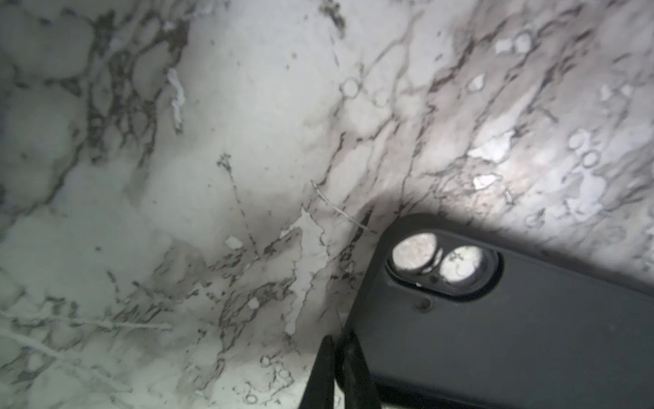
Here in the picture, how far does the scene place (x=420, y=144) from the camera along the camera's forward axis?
0.239ft

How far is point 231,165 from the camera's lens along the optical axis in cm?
7.7

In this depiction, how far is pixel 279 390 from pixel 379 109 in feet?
0.370

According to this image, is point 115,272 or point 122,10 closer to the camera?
point 122,10

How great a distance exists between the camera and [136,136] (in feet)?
0.245

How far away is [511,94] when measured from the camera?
68 mm

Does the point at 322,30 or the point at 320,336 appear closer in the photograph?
the point at 322,30

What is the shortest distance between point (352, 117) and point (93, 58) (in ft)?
0.235

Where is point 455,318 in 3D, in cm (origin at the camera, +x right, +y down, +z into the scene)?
(4.8, 4.0, 8.8)

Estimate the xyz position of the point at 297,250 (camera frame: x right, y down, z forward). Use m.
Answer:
(-0.010, 0.015, 0.085)

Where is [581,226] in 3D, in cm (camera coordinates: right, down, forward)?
(8.7, 0.7, 7.9)

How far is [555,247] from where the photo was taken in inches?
3.22

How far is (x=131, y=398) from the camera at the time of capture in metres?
0.108

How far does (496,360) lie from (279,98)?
121 mm

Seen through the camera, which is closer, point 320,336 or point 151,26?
point 151,26

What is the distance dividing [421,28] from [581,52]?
4.4cm

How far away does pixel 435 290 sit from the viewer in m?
0.087

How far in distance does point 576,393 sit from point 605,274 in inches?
2.18

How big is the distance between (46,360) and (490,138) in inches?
7.20

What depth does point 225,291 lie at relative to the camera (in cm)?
9.0

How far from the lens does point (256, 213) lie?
0.081 meters
